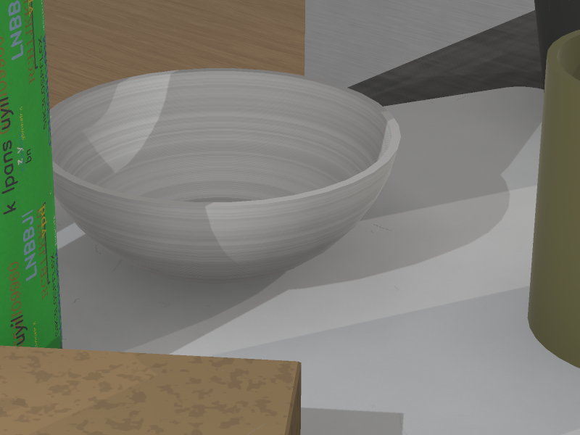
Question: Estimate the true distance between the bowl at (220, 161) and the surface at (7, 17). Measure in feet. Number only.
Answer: 0.6

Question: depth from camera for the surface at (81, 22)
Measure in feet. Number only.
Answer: 11.8

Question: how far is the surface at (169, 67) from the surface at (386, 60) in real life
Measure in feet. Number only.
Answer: 3.8

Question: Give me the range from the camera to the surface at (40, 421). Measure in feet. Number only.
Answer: 1.4

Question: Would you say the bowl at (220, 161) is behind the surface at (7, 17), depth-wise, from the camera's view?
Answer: yep

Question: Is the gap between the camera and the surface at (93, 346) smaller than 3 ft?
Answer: yep

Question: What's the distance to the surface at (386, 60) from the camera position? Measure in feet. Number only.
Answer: 7.4

